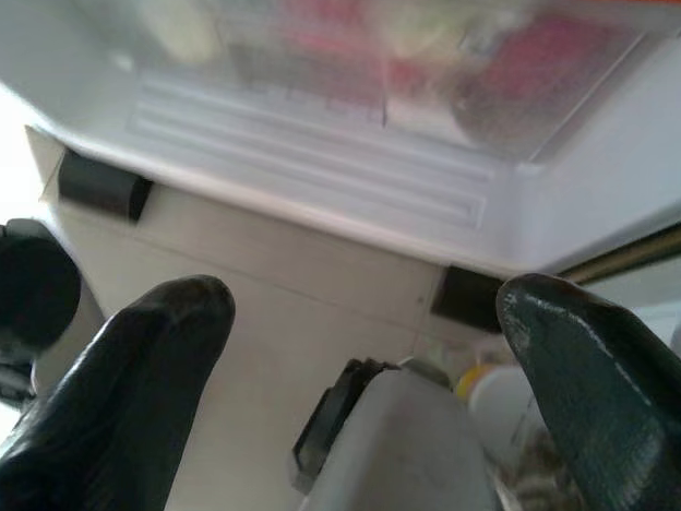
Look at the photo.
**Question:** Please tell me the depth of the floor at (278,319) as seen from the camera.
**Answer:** Estimated at 562 mm.

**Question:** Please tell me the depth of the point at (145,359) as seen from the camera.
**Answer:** Estimated at 66 mm.

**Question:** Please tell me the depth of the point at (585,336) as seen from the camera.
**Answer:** Estimated at 72 mm.

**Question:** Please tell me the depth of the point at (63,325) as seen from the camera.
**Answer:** Estimated at 298 mm.

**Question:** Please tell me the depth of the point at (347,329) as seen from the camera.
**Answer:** Estimated at 551 mm.

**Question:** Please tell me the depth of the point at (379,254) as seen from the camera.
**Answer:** Estimated at 560 mm.

